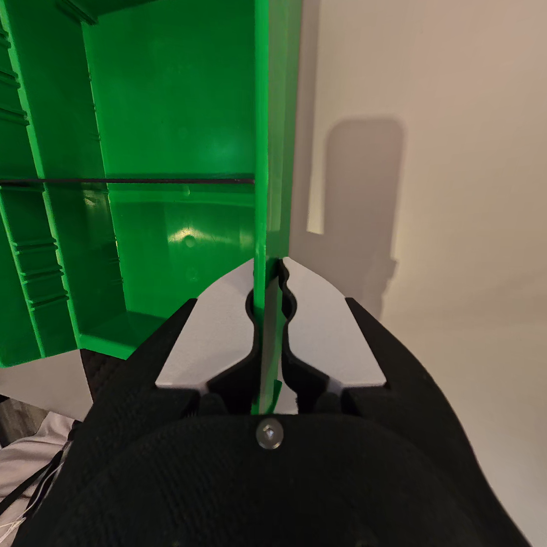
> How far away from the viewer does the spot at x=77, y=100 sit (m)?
Maybe 0.194m.
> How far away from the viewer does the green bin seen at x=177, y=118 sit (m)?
Maybe 0.184m.
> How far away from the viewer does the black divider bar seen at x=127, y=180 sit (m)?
Maybe 0.197m.
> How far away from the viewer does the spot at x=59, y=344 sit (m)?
Maybe 0.204m.
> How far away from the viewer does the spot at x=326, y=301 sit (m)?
Maybe 0.094m.
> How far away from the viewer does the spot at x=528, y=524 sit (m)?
Maybe 0.184m.
